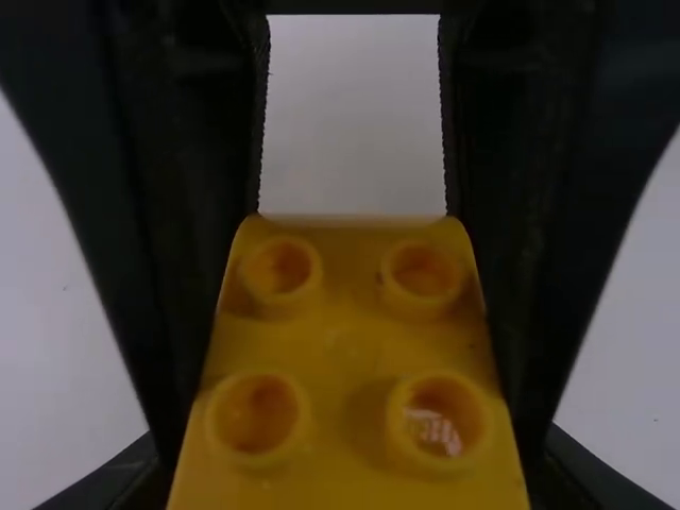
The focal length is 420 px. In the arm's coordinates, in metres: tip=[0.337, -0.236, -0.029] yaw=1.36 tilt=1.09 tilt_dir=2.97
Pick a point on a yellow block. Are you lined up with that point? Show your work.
Yellow block: pixel (344, 352)
Spot straight below the gripper: (351, 409)
Offset right in the picture ~ 0.003 m
Offset up in the picture ~ -0.003 m
Picture right, in the arm's axes = (cos(yaw), sin(yaw)) = (cos(1.36), sin(1.36)) = (0.209, 0.978)
Picture up, in the arm's axes = (-sin(yaw), cos(yaw)) = (-0.978, 0.209)
Move = offset right * picture right + offset up * picture up = 0.003 * (0.209, 0.978) + (-0.003) * (-0.978, 0.209) = (0.004, 0.002) m
Goal = tip + move = (0.337, -0.236) + (0.004, 0.002) = (0.341, -0.234) m
Length of the move = sqrt(0.004**2 + 0.002**2) = 0.004 m
Lined up (within 0.02 m)? 0.004 < 0.02, so yes
